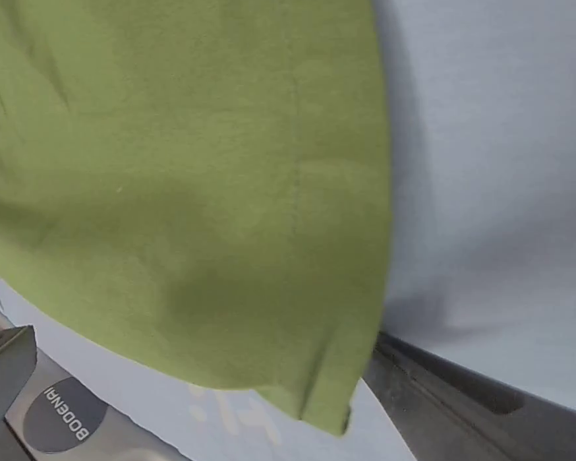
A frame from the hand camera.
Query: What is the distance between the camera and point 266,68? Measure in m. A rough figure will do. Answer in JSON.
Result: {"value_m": 0.08}
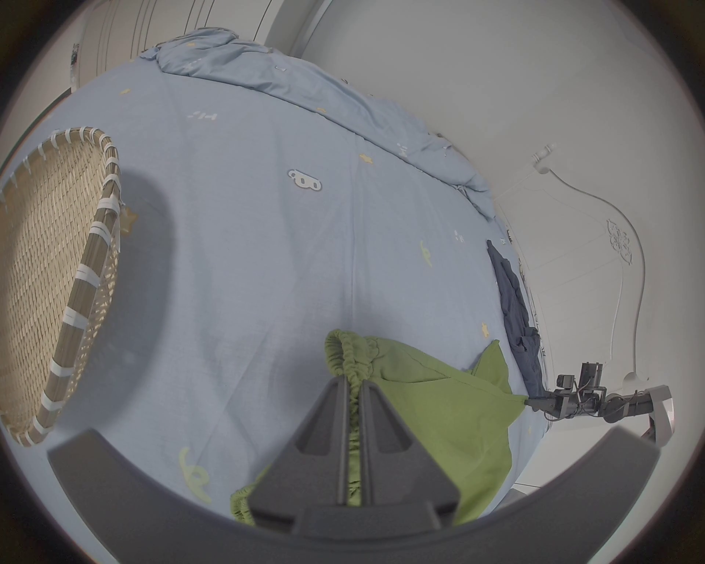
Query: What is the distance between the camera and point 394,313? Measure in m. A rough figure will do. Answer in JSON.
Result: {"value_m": 0.24}
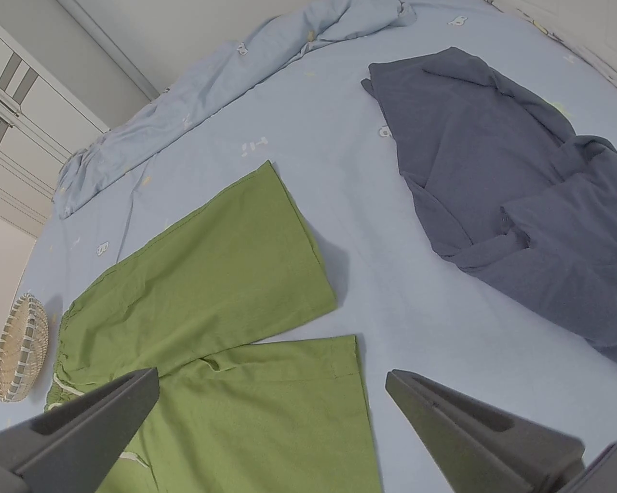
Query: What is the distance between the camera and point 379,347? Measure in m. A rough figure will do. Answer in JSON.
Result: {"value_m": 0.20}
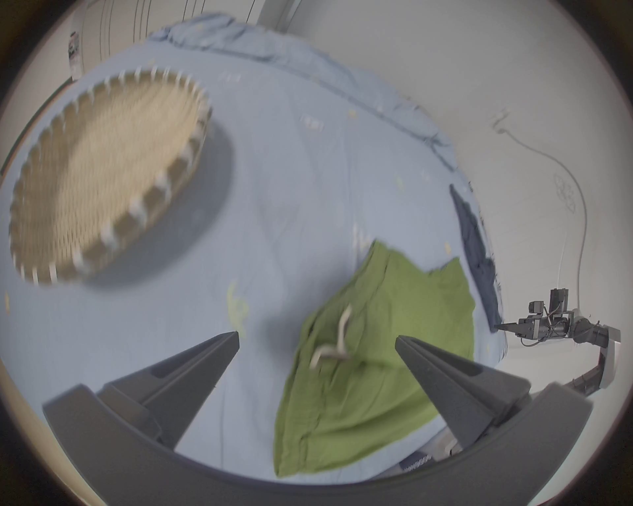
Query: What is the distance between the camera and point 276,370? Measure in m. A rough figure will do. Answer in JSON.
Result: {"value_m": 0.15}
